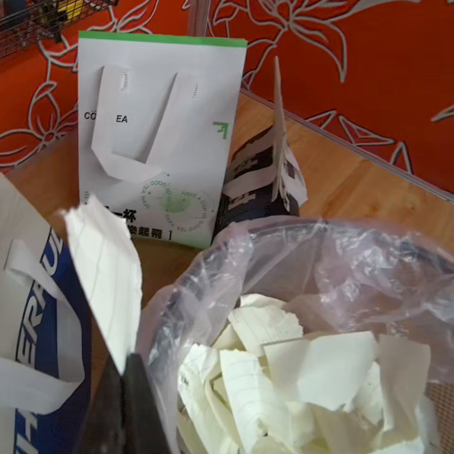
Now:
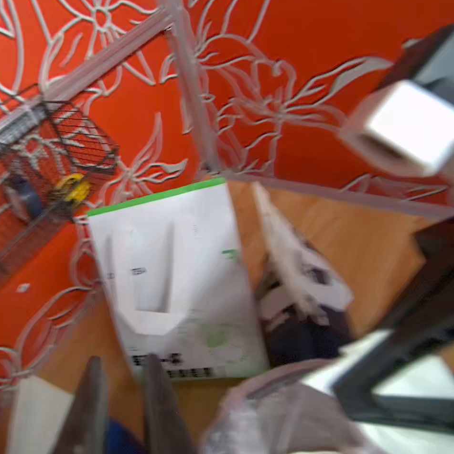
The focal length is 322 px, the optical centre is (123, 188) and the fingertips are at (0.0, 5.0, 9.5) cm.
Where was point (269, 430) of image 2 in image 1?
[249, 267]
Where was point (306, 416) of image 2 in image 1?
[284, 262]
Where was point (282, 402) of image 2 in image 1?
[276, 243]
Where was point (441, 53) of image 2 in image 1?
out of view
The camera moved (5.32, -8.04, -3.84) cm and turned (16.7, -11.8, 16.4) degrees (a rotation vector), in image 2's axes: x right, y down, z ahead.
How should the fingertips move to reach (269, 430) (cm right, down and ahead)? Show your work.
Match in image 1: (249, 267)
Lens distortion: small
With the camera's turn undone = (249, 267) rotated by (-16.7, 11.8, -16.4) degrees = (392, 332)
Parallax in x = 392 - 269 = 123 px
Pixels from centre = 392 - 123 = 269 px
Depth = (focal length · move right - pixels from centre · move ahead) / parallax = (322 · 5.32 - 269 · (-3.84)) / 123 = (1713.04 - (-1032.96)) / 123 = 2746 / 123 = 22.3 cm
Right of the camera ≈ 10.1 cm
Down from the camera ≈ 15.8 cm
Offset = (right, down, depth) - fingertips = (10.1, 15.8, 22.3) - (0.0, 5.0, 9.5) = (10.1, 10.8, 12.8) cm
If I closed now, would that point be between the fingertips? no
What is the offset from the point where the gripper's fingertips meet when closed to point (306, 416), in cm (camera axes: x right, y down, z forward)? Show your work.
Match in image 1: (284, 262)
Lens distortion: small
With the camera's turn undone = (284, 262) rotated by (-16.7, 11.8, -16.4) degrees = (436, 315)
Parallax in x = 436 - 306 = 130 px
Pixels from centre = 436 - 123 = 313 px
Depth = (focal length · move right - pixels from centre · move ahead) / parallax = (322 · 5.32 - 313 · (-3.84)) / 130 = (1713.04 - (-1201.92)) / 130 = 2914.96 / 130 = 22.4 cm
Right of the camera ≈ 12.7 cm
Down from the camera ≈ 14.9 cm
Offset = (right, down, depth) - fingertips = (12.7, 14.9, 22.4) - (0.0, 5.0, 9.5) = (12.7, 9.9, 12.9) cm
If I closed now, would that point be between the fingertips? no
